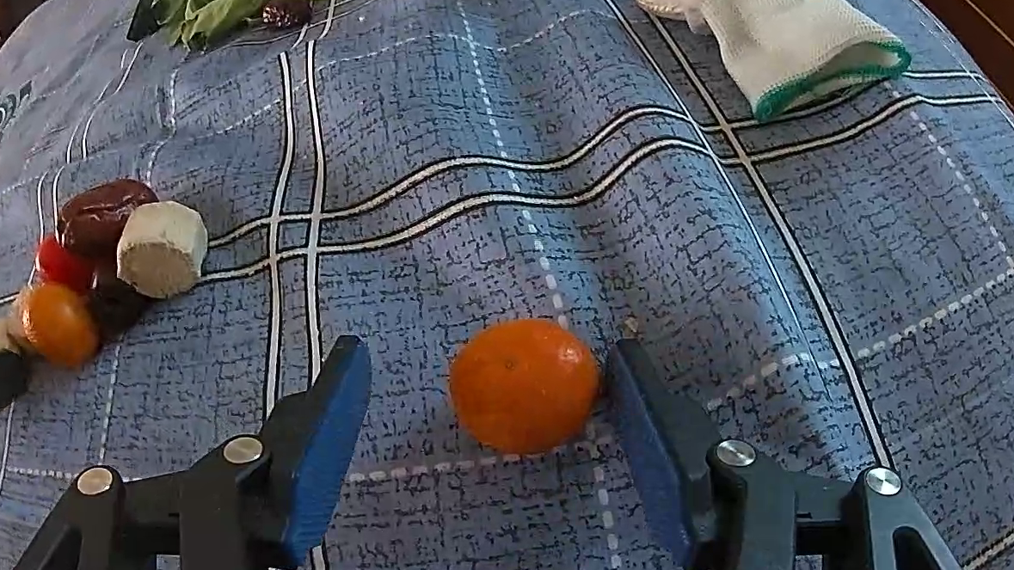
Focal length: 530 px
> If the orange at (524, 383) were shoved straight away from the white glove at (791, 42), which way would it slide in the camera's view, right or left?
left
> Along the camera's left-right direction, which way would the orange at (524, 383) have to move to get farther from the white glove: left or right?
left
